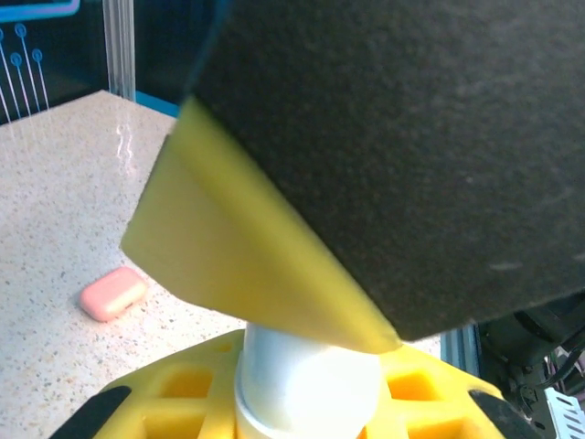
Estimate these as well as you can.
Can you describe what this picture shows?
A close-up wrist view of a yellow and black block above a yellow gripper with a white cylindrical part, over a speckled light tabletop with a small pink block on it.

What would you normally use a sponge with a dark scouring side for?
scrubbing and cleaning surfaces

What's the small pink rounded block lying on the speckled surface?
looks like an eraser or a small bar of soap

What's the distance between the spot @ (309,370) and the surface at (4,112)?
69.7 cm.

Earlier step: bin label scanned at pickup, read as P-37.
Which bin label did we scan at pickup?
P-37

